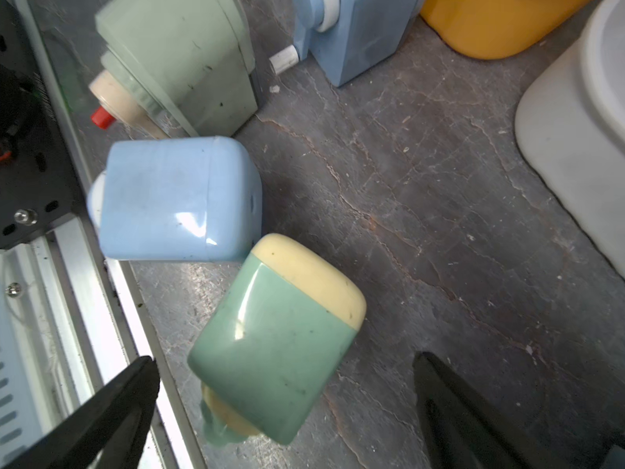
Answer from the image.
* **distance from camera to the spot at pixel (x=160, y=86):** 0.12 m.
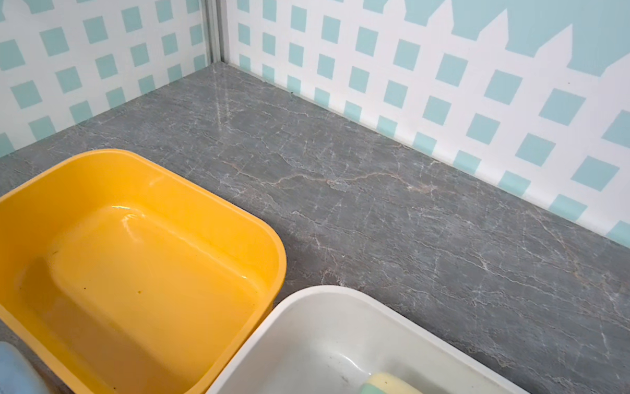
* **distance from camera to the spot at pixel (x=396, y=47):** 0.49 m.
